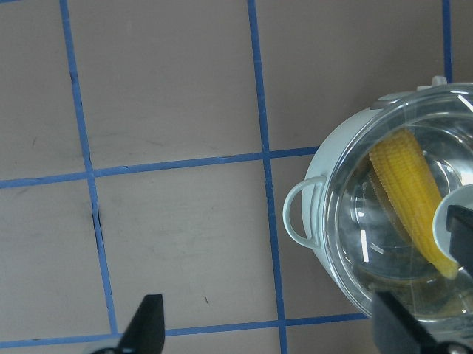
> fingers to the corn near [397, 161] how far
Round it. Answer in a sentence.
The corn near [397, 161] lies roughly 26 cm from the fingertips.
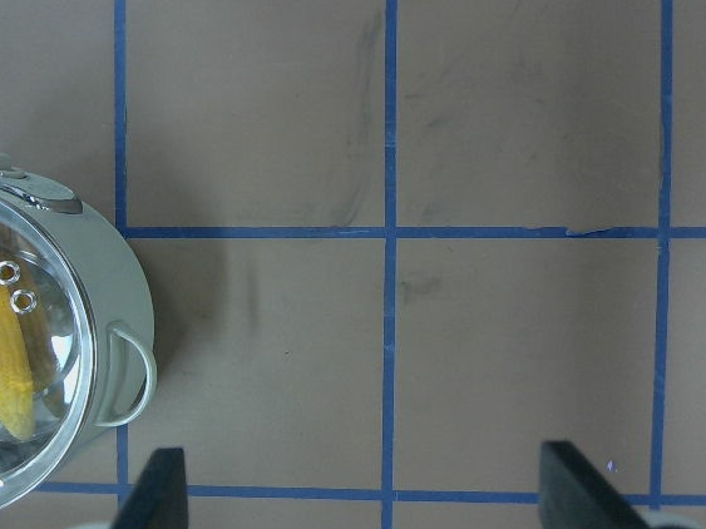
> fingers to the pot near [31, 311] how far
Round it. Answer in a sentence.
The pot lies roughly 40 cm from the fingertips.
